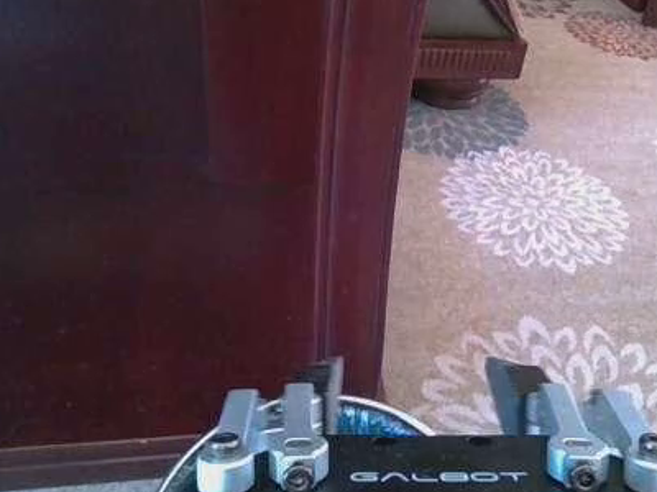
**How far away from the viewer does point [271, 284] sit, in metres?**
0.662 m.

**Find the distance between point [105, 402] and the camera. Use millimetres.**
Estimated at 639 mm.

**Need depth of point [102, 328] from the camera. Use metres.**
Looks like 0.653 m.

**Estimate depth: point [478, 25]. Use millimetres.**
1141 mm from the camera.

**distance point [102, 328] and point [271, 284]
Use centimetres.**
Straight line: 17.0 cm.

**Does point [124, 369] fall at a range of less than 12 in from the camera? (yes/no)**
No

